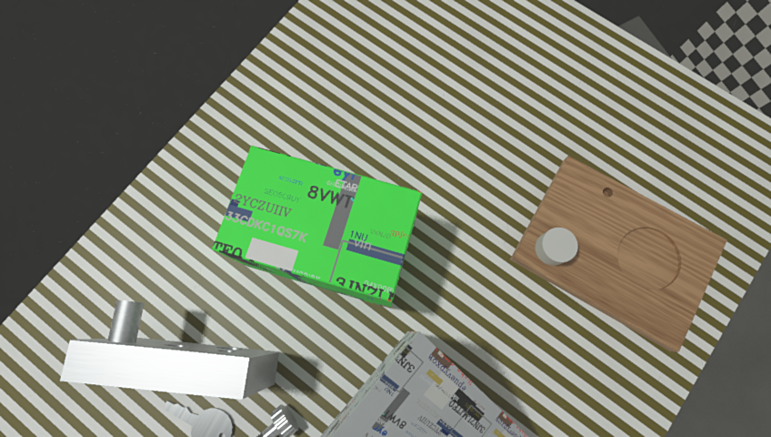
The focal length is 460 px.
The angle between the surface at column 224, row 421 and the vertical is 89 deg.
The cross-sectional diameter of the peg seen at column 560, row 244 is 2.3 centimeters.
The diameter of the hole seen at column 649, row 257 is 4.4 centimeters.
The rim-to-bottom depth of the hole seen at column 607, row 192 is 0.7 centimeters.
